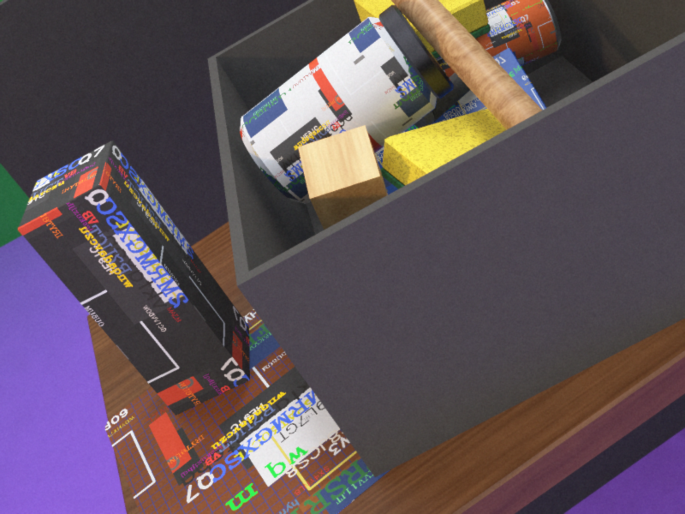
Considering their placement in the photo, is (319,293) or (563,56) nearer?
(319,293)

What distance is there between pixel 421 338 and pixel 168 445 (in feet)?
0.901

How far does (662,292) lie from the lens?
0.559m

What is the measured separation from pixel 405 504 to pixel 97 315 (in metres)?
0.276

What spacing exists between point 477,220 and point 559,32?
30.0 cm

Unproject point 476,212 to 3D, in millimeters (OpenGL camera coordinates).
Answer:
(73, 25, -510)

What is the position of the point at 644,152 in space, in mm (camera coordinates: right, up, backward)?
(164, 57, -509)

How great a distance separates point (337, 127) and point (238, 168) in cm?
7.6

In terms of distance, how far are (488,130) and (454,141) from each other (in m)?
0.031

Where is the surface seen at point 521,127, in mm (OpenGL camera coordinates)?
(94, 68, -492)

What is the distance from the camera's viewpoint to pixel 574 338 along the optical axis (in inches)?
22.26

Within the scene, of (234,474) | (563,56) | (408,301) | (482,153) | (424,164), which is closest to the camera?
(482,153)

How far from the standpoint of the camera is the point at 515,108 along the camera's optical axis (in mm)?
581

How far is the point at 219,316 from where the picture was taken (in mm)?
742

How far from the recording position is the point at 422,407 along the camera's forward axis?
22.53 inches

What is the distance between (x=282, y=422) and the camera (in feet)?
2.234

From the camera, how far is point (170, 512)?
2.178 ft

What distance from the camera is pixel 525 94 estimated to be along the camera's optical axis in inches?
23.18

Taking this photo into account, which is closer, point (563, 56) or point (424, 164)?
point (424, 164)

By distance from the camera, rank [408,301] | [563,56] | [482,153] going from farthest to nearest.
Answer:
[563,56] > [408,301] > [482,153]

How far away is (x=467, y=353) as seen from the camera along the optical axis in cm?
55.7

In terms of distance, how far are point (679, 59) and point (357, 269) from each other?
0.201 metres
